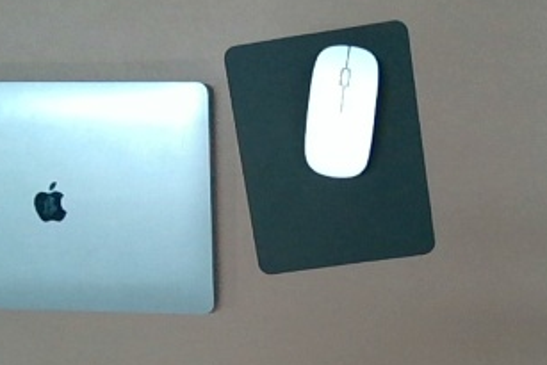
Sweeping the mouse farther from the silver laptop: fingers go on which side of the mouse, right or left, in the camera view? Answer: Left.
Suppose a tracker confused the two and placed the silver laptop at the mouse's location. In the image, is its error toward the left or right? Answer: Right.
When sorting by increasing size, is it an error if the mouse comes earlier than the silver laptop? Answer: No.
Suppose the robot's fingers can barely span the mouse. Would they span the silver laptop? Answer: No.
